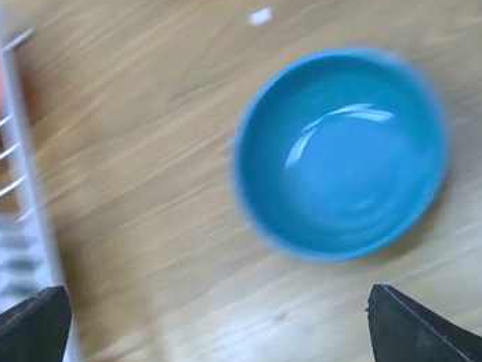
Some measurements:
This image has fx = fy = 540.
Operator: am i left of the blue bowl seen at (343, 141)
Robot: yes
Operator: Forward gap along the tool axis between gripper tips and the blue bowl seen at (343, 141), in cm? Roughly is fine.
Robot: approximately 17 cm
